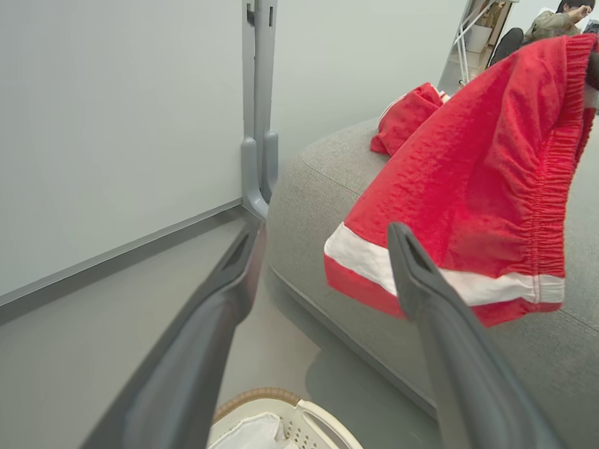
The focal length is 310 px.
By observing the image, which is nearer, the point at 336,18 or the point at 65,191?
the point at 65,191

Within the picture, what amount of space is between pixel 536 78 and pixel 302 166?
326mm

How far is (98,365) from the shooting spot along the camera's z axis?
0.514 metres

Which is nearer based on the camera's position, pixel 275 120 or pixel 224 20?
pixel 224 20

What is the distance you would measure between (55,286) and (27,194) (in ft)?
0.807

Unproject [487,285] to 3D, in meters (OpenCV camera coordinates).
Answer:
(0.124, 0.040, 0.191)

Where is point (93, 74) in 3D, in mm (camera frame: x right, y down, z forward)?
(-300, -220, 442)

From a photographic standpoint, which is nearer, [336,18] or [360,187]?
[360,187]

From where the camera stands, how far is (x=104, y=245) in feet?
1.945

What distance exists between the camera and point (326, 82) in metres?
0.788

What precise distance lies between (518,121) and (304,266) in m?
0.358

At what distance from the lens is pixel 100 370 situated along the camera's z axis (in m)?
0.508

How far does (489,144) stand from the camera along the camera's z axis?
19.5 cm

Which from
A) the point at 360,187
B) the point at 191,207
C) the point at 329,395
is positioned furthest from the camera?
the point at 191,207

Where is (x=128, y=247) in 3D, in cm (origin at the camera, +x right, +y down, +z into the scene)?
(-34.6, 4.7, 63.4)

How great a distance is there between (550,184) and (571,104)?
5.2 cm

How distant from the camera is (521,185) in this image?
173 millimetres

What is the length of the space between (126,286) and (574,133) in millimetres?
726

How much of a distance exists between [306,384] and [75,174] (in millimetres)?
516

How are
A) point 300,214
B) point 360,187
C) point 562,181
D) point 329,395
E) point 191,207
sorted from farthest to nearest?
point 191,207, point 329,395, point 300,214, point 360,187, point 562,181

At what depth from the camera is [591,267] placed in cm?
29.0

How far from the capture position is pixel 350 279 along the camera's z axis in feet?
0.842

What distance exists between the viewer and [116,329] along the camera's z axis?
0.565 m
